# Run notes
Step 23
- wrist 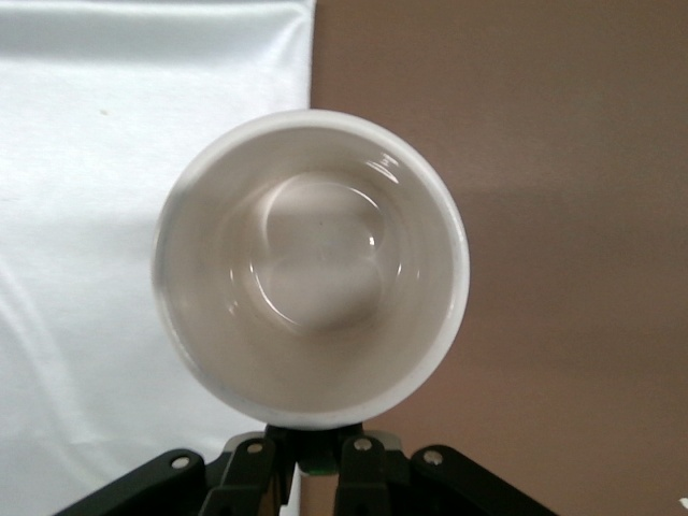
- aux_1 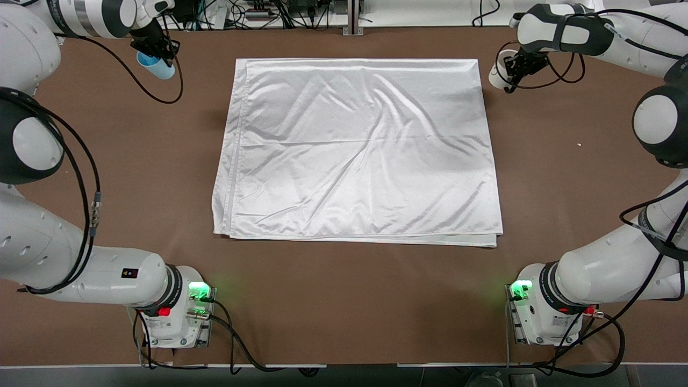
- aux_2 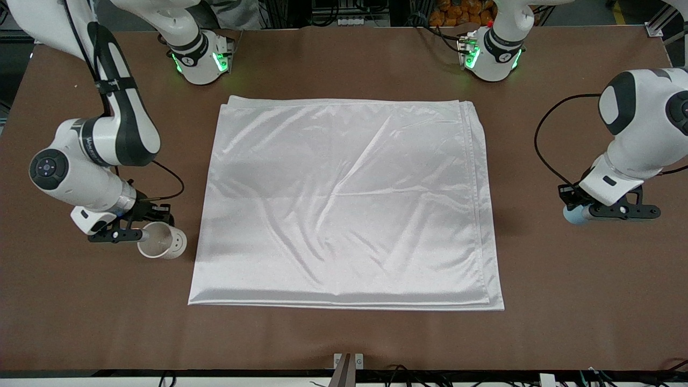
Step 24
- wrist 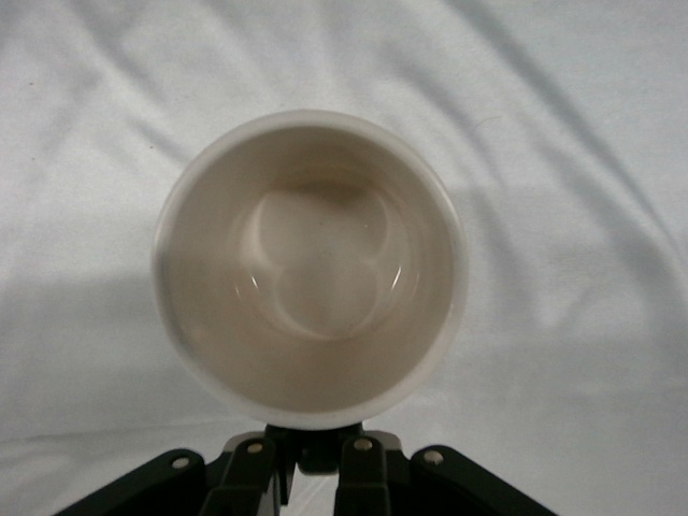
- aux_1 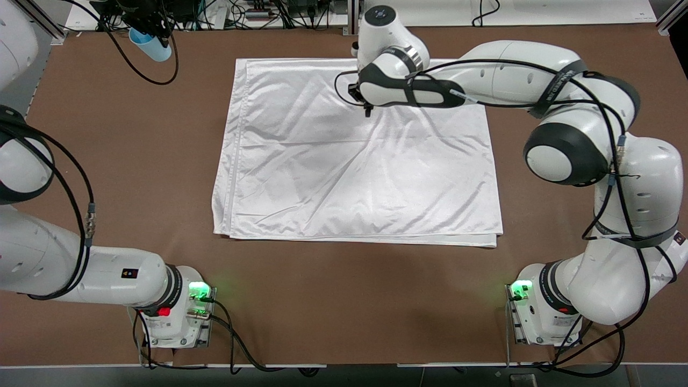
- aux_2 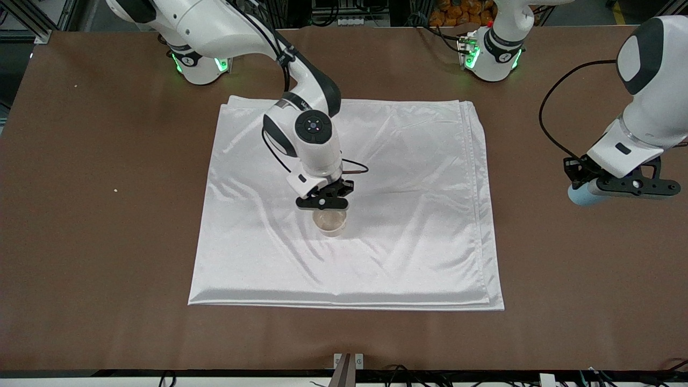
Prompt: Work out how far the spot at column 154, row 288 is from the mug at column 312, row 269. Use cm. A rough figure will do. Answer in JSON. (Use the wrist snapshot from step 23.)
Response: {"result_cm": 8}

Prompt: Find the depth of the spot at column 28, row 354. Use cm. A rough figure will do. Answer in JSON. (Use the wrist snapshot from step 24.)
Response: {"result_cm": 28}

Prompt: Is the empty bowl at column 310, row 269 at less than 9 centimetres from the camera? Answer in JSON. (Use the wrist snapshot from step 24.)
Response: {"result": false}

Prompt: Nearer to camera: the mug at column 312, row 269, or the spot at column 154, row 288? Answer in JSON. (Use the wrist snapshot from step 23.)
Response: {"result": "spot at column 154, row 288"}

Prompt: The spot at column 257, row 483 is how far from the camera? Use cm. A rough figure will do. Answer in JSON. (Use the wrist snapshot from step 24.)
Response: {"result_cm": 10}

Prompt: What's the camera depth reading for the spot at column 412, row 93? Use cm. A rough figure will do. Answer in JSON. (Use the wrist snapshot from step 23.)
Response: {"result_cm": 28}

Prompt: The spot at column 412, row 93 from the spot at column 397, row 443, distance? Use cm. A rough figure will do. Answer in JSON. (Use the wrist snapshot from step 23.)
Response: {"result_cm": 23}

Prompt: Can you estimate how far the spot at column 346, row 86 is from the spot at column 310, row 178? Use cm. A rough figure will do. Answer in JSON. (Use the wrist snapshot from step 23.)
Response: {"result_cm": 12}

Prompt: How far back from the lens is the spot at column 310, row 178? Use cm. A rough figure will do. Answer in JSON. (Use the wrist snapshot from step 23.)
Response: {"result_cm": 19}

